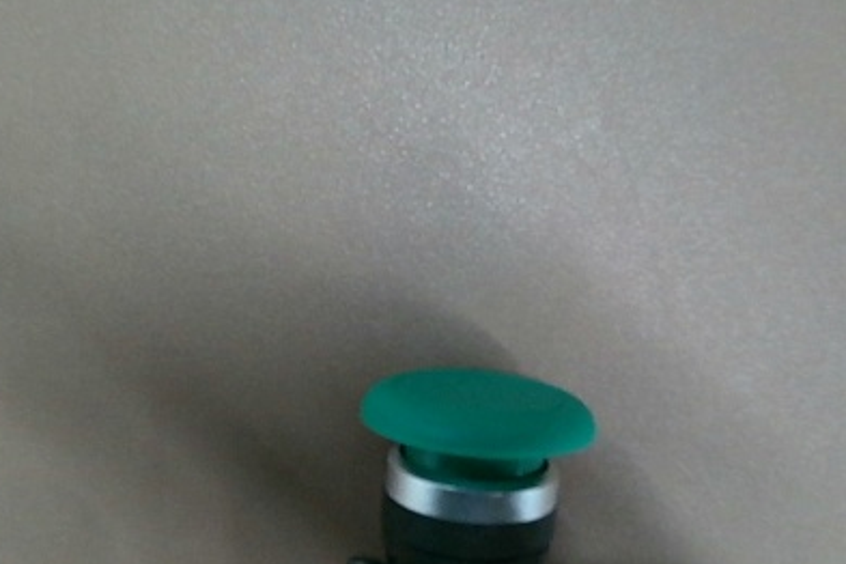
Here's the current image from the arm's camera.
How long do you think the green cap is?
=> 1.5 inches.
